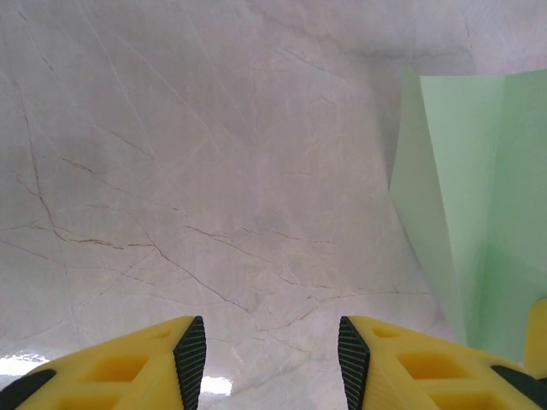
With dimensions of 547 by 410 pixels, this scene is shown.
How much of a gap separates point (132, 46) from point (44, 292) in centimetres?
9.9

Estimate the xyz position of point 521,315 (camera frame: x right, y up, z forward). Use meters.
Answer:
(0.135, -0.059, 0.178)

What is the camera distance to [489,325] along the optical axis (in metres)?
0.19

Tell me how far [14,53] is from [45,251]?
2.70 inches

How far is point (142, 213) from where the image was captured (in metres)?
0.14

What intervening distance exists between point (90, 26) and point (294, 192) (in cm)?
11.2

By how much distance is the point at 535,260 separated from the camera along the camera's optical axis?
6.87 inches

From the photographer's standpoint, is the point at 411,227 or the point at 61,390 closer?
the point at 61,390

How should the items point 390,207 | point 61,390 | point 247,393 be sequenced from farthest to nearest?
1. point 390,207
2. point 247,393
3. point 61,390

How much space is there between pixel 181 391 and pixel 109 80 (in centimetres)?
11.1

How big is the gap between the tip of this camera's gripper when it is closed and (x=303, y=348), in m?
0.11

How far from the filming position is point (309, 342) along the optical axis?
19.2cm

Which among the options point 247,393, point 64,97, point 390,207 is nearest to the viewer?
point 64,97

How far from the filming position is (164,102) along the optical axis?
0.14 meters

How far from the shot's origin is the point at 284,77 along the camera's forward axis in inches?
6.51

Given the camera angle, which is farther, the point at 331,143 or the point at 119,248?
the point at 331,143

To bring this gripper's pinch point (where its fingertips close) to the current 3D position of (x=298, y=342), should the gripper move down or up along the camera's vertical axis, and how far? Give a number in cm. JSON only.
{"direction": "down", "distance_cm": 4.1}

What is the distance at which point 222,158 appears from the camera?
153 mm

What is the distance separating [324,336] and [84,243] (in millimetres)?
140

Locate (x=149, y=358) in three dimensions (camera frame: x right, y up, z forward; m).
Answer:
(-0.024, -0.031, 0.068)

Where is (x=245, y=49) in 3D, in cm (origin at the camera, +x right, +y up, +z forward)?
(-1.1, 7.2, 15.4)

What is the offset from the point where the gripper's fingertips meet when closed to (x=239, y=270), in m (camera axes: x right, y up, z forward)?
(-0.015, 0.004, 0.071)

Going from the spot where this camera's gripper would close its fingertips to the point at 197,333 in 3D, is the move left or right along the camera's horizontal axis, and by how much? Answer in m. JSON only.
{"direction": "left", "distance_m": 0.019}

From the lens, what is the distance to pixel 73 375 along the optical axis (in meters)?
0.06

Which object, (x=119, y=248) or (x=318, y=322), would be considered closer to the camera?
(x=119, y=248)

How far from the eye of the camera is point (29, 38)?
113 millimetres

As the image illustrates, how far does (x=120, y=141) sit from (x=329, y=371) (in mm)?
173
